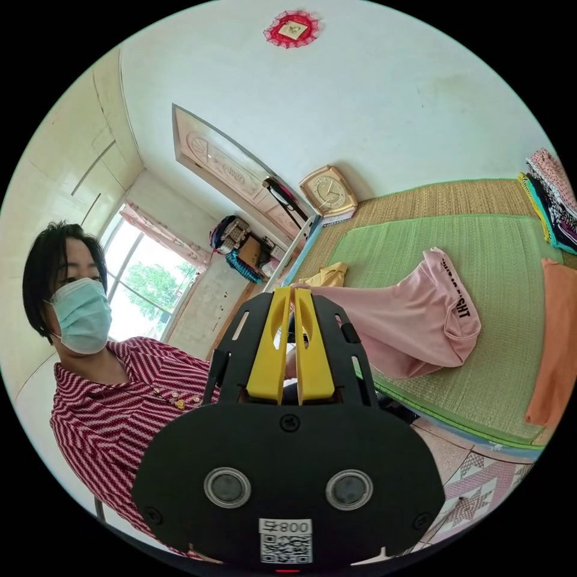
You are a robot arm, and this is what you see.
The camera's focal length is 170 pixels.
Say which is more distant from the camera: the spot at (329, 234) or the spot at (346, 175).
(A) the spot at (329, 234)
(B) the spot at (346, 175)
(A)
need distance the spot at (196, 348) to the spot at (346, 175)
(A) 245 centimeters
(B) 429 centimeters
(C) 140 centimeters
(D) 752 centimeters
(B)
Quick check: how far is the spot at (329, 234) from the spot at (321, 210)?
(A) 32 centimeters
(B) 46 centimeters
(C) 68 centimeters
(A)
